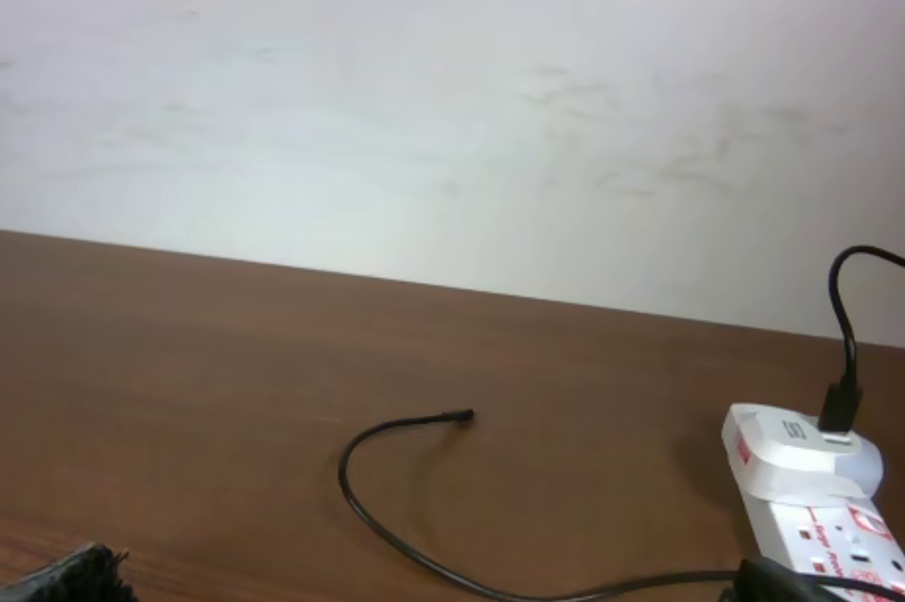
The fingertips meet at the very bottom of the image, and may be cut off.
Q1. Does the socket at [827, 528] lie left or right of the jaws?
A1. Right.

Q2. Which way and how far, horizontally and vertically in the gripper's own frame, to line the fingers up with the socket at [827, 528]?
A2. Right by 20.3 centimetres and down by 14.7 centimetres.

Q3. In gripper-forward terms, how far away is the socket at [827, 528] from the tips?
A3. 18.7 centimetres.

